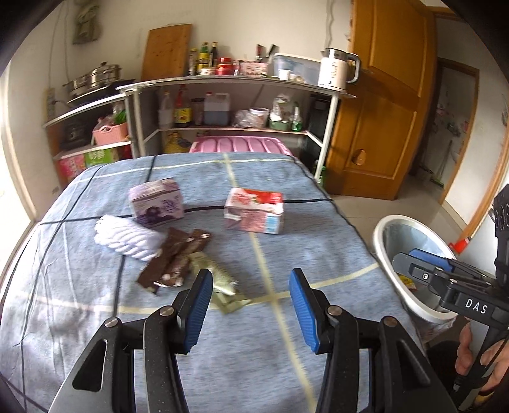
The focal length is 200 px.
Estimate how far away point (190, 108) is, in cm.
102.2
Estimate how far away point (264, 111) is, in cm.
110.4
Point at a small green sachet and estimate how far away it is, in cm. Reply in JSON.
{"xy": [223, 286], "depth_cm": 18.5}
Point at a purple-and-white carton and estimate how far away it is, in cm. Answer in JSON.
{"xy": [156, 202], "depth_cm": 23.6}
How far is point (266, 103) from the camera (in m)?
1.175
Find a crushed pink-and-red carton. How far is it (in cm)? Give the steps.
Pixel: (254, 210)
Endpoints: (224, 207), (283, 214)
Size in pixels = √((283 − 224)² + (214 − 207)²) = 59 px
Actual size ≈ 7.3 cm
Distance from the camera = focal length × actual size / size in pixels = 200 × 7.3 / 59 = 24.7 cm
